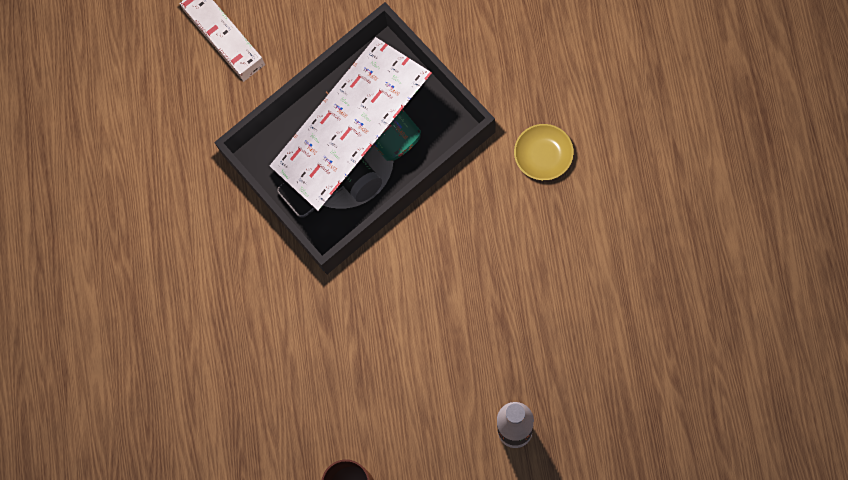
1. Find the distance between the box near (x=224, y=36) and the camera. Use a full sentence.
The box near (x=224, y=36) is at a depth of 2.58 m.
2. camera to the bottle near (x=515, y=424) distance pls
Use a full sentence.
The image puts the bottle near (x=515, y=424) at a depth of 2.21 m.
3. the depth at the bowl near (x=543, y=152)? Use a full sentence.
The camera sees the bowl near (x=543, y=152) at a depth of 2.52 m.
